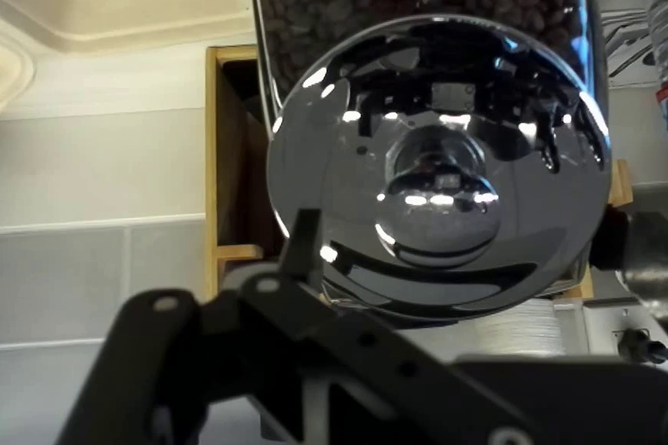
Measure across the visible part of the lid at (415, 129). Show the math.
Real size ~ 12.3 cm
Edges: (350, 39), (535, 294)
Apparent size = sqrt((535 - 350)**2 + (294 - 39)**2) = 315 px
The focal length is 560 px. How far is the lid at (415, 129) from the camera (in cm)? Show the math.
Depth = focal length * real size / apparent size = 560 * 12.3 / 315 = 21.9 cm
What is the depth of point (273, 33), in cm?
23.4
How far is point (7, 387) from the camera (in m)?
0.492
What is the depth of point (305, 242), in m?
0.135
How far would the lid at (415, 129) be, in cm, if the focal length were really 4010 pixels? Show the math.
Depth = focal length * real size / apparent size = 4010 * 12.3 / 315 = 156.6 cm
